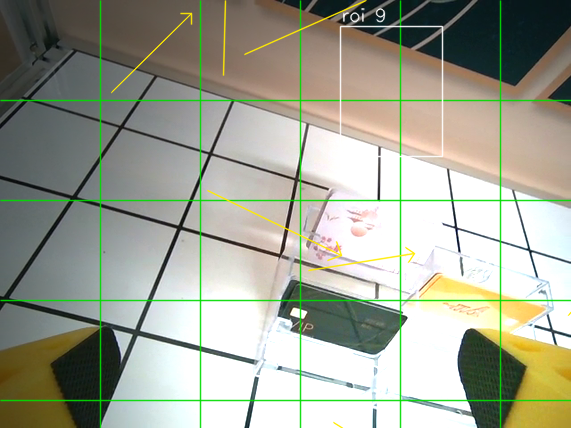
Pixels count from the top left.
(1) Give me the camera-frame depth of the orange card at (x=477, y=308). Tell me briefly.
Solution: I'd estimate 266 mm.
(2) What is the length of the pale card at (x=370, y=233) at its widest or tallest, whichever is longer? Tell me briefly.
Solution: It's about 88 mm long.
